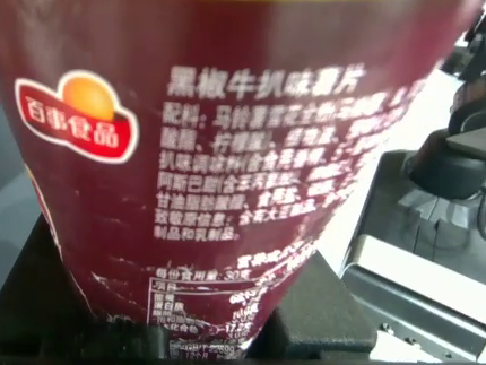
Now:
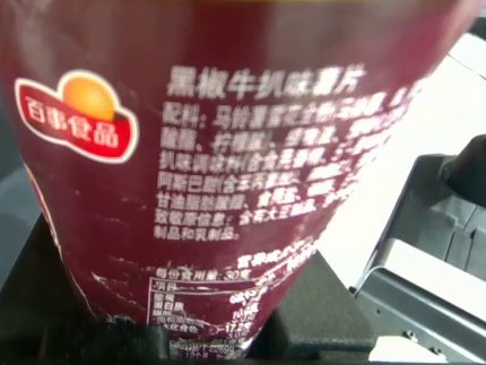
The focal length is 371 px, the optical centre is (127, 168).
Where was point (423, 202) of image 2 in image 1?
[389, 197]
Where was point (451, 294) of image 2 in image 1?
[421, 285]
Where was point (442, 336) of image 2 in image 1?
[418, 327]
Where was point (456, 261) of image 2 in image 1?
[423, 252]
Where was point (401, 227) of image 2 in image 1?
[371, 223]
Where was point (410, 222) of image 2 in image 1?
[379, 217]
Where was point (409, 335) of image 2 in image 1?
[385, 327]
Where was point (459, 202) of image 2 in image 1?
[422, 195]
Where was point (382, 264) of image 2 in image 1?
[356, 261]
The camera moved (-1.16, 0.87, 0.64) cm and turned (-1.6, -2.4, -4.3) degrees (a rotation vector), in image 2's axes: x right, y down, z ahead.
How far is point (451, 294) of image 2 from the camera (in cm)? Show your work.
Same point in image 1: (421, 285)
Lens distortion: too large to triangulate
Estimated depth ≈ 37.3 cm
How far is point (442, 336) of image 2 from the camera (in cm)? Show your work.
Same point in image 1: (418, 327)
Lens distortion: too large to triangulate
Estimated depth ≈ 37.1 cm
